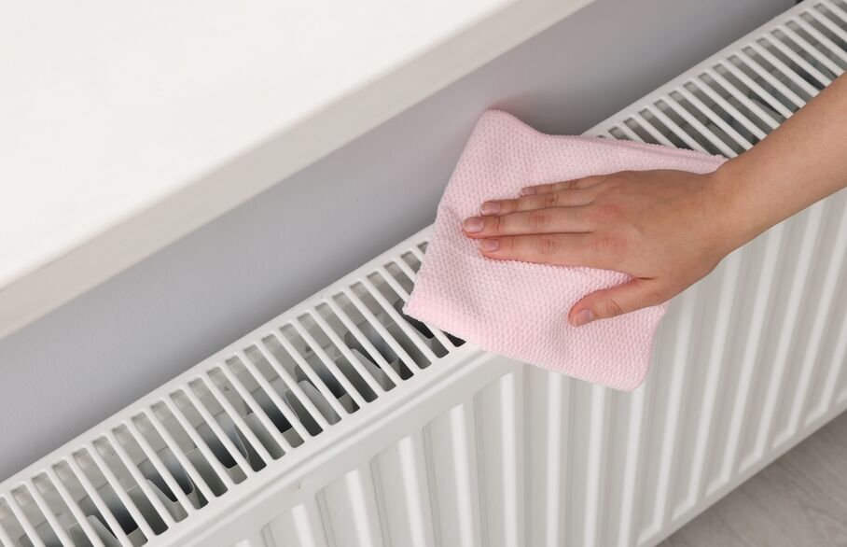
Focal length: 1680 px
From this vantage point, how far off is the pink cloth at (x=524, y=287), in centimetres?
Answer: I'd estimate 105.1 cm.
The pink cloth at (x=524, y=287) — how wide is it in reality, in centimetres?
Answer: 20.8 cm wide.
